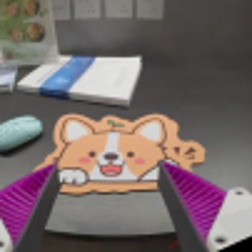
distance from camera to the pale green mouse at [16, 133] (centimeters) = 35
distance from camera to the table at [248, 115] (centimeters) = 46
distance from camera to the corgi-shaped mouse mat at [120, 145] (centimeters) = 38
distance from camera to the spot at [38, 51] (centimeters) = 63
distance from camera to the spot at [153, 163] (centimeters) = 35
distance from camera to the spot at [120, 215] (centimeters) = 28
